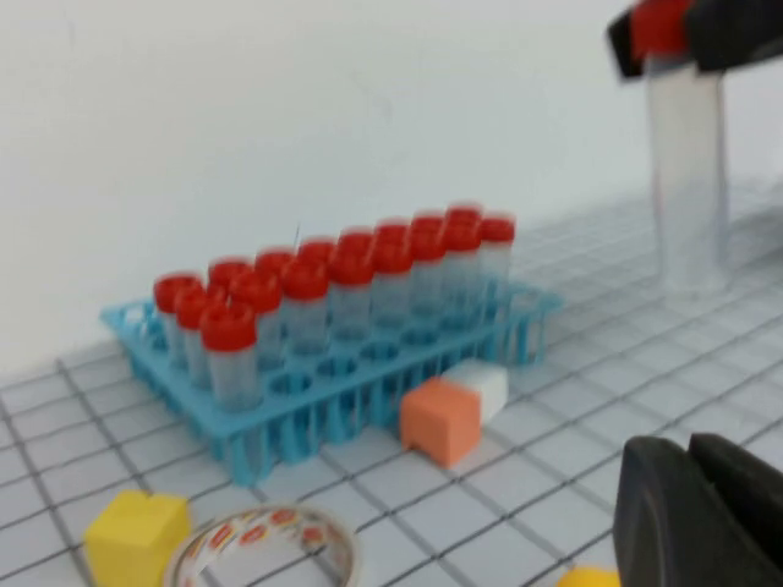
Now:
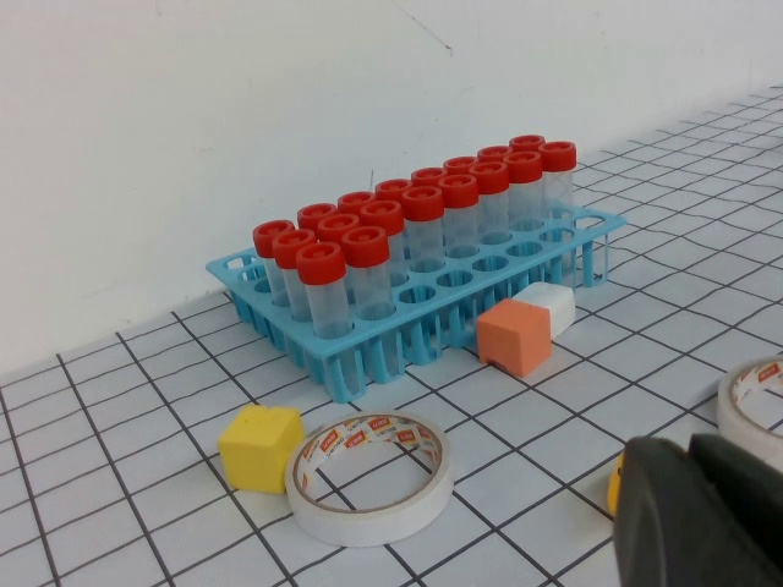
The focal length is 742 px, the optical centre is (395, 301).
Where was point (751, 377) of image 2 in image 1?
hidden
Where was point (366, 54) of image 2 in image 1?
[302, 98]
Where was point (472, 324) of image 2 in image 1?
[396, 400]
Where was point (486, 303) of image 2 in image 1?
[412, 378]
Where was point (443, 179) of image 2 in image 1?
[374, 241]
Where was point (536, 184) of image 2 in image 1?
[473, 253]
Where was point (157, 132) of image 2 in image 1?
[58, 159]
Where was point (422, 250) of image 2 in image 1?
[346, 316]
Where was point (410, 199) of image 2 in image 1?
[337, 261]
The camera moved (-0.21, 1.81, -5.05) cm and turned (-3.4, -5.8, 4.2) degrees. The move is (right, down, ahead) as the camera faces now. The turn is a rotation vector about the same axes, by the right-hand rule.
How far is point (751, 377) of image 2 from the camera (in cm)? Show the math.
In image 1: hidden, so can't triangulate
Estimated depth ≈ 43.9 cm
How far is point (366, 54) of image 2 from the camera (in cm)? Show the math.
In image 1: (302, 98)
Lens distortion: small
With the camera's turn undone = (302, 98) rotated by (3.4, 5.8, -4.2) degrees = (360, 57)
Shift in x = 360 - 366 = -6 px, too small to triangulate
Estimated depth ≈ 70.3 cm
